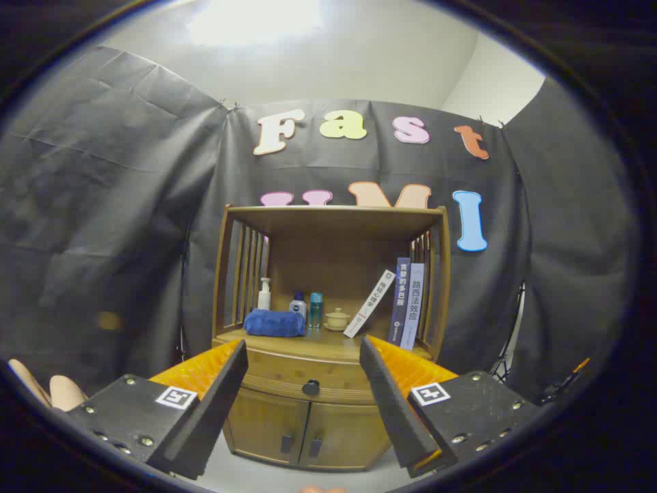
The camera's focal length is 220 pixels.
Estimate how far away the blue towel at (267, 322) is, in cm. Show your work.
Real size ≈ 16.3 cm
Endpoints: (245, 321), (304, 325)
Apparent size = √((304 − 245)² + (325 − 321)²) = 59 px
Distance from the camera = focal length × real size / apparent size = 220 × 16.3 / 59 = 60.8 cm
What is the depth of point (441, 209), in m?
0.46
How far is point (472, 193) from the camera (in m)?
0.79
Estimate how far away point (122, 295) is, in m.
0.57
